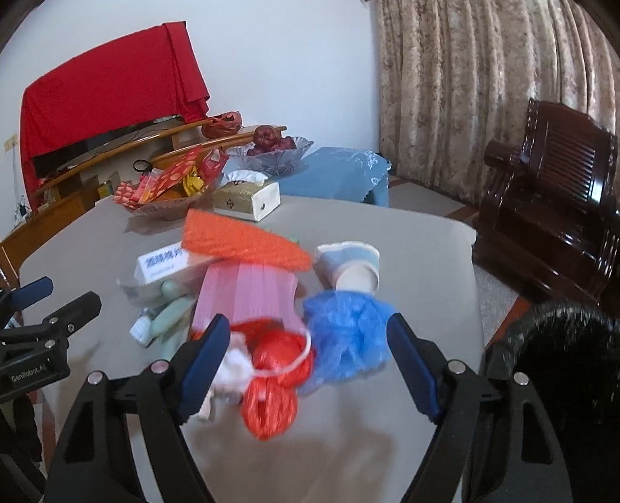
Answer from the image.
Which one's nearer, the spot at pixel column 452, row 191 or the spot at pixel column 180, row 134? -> The spot at pixel column 180, row 134 is the nearer one.
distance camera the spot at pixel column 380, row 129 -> Looks like 2.29 m.
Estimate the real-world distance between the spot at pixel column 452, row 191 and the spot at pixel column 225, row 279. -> They're about 2.09 m apart.
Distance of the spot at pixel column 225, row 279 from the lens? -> The camera is 0.19 m from the spot at pixel column 225, row 279.
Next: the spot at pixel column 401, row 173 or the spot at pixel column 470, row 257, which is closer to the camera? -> The spot at pixel column 470, row 257, it seems.
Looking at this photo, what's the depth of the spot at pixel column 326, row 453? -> The camera is 0.14 m from the spot at pixel column 326, row 453.
